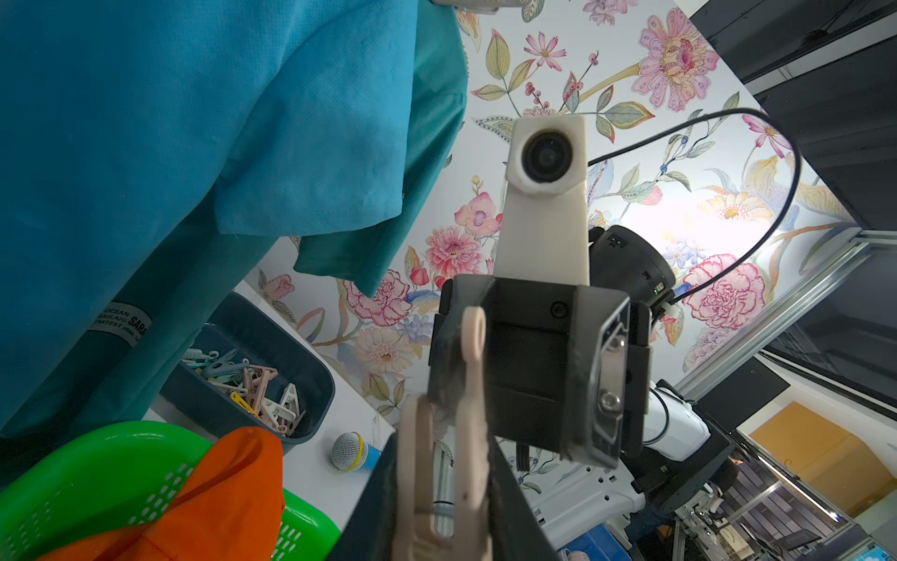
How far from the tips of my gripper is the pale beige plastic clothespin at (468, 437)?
30mm
